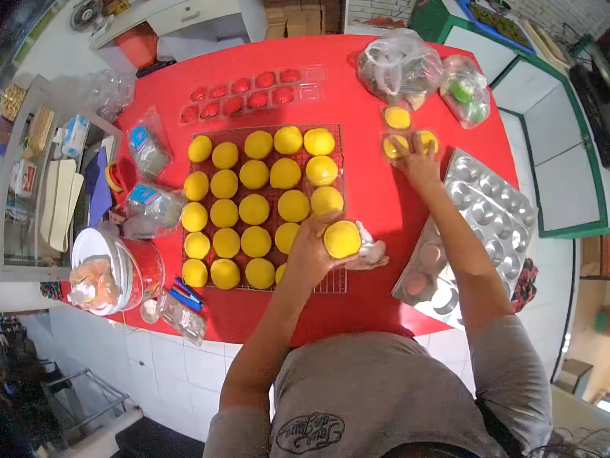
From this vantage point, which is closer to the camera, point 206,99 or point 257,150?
point 257,150

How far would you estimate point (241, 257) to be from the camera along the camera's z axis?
1.826 feet

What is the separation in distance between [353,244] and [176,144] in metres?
0.55

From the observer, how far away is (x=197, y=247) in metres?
0.52

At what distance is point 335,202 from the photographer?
0.50 meters

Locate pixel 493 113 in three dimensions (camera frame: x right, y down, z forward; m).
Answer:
(0.609, -0.376, 0.536)

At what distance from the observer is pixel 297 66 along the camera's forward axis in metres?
0.59

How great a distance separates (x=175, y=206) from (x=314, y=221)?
1.154 feet

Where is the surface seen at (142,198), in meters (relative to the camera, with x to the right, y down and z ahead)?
(-0.401, -0.072, 0.492)

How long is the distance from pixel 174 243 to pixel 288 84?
1.690ft

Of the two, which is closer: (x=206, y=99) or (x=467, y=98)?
(x=467, y=98)

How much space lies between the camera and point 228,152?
55.6cm

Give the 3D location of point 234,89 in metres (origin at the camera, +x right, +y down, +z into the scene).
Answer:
(-0.209, -0.397, 0.589)

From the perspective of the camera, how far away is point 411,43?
17.17 inches

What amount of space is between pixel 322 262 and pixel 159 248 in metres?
0.43

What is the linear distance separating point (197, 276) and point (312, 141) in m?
0.41

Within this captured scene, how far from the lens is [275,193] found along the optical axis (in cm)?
56.4

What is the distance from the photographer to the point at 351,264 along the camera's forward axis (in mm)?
498

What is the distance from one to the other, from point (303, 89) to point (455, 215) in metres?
0.49

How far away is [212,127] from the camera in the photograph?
579mm
